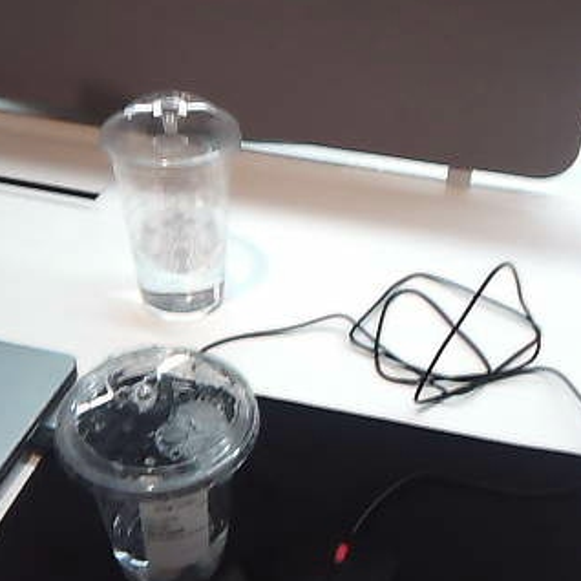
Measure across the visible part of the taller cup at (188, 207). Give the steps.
Actual size ≈ 16.3 cm
Endpoints: (160, 94), (214, 308)
Size in pixels = √((214 − 160)² + (308 − 94)²) = 221 px
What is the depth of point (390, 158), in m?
0.844
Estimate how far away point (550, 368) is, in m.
0.593
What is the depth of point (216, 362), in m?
0.426
